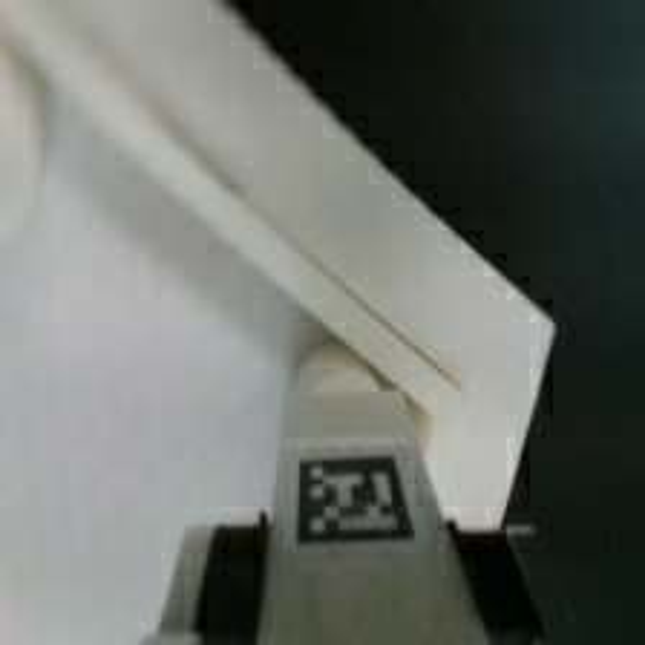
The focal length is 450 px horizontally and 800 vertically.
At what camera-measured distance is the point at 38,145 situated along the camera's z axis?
13.4 cm

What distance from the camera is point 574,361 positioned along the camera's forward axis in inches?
6.28

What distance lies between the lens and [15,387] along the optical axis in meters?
0.142

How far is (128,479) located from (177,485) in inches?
0.60

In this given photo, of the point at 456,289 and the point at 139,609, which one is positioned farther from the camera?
the point at 139,609

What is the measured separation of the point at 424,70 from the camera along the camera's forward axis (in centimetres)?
14.7

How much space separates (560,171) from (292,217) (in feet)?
0.311

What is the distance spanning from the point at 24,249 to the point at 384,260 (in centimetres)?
10.9

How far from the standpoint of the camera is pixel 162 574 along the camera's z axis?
15.1 cm

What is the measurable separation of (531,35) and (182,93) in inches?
4.35

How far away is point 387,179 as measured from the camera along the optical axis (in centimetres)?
12.1

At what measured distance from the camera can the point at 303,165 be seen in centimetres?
11.9

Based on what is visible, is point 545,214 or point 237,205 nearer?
point 237,205

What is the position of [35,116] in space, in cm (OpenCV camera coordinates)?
(-8.5, -3.3, 13.3)

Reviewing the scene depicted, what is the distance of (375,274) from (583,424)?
91 millimetres

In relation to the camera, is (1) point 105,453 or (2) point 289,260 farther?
(1) point 105,453

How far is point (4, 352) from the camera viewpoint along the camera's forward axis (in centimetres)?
14.1

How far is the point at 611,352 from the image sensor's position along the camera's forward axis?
0.527 ft

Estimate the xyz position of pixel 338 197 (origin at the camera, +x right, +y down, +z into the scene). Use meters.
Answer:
(0.003, -0.018, 0.120)

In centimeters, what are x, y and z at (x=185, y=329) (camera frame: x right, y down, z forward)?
(-4.5, 0.2, 14.5)

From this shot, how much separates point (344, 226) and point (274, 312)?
36 mm
